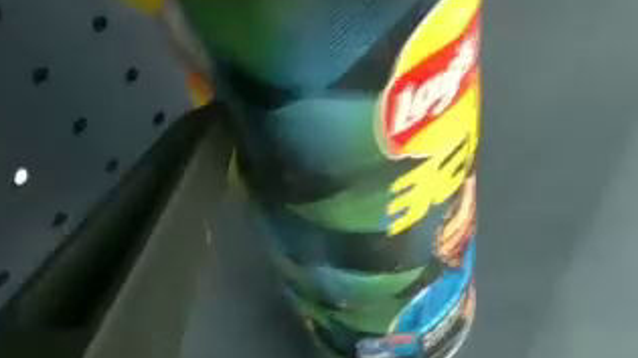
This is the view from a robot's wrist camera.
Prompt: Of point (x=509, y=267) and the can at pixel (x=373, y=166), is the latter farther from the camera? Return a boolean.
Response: False

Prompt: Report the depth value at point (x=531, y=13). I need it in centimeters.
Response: 33.5 centimeters

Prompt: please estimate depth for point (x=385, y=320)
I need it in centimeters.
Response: 18.7 centimeters

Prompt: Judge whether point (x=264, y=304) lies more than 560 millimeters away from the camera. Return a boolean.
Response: False

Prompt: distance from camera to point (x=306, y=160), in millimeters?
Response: 123 millimeters

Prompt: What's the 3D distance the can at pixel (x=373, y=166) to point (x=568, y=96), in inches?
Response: 8.1 inches

